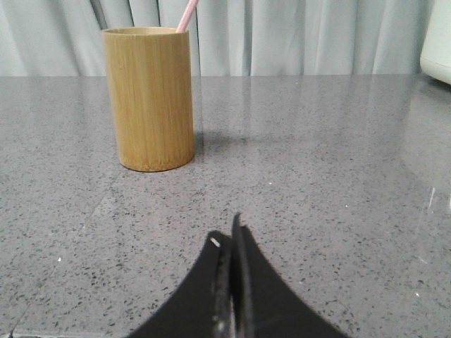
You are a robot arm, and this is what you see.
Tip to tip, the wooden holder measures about 148 millimetres.
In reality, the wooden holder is 76 millimetres wide.
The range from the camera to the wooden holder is 314 millimetres.
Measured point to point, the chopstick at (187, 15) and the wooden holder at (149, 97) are 81 millimetres apart.
